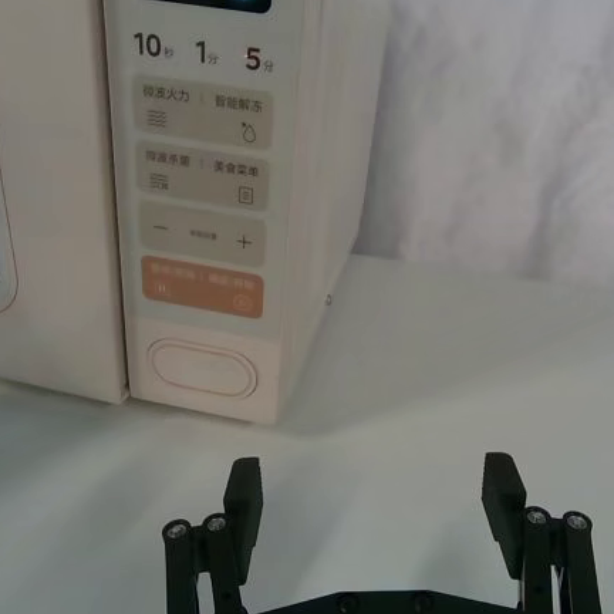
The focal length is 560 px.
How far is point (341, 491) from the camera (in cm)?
27.5
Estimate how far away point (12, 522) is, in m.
0.237
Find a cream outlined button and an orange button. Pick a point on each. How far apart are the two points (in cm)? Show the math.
Cream outlined button: pixel (198, 367), depth ≈ 27.9 cm
Orange button: pixel (201, 287), depth ≈ 25.8 cm
Offset across the image ≈ 4.0 cm
Depth offset = 27.9 - 25.8 = 2.1 cm
Distance = √(offset across the image² + depth offset²) = √(4.0² + 2.1²) = 4.5 cm
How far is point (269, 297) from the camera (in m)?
0.255
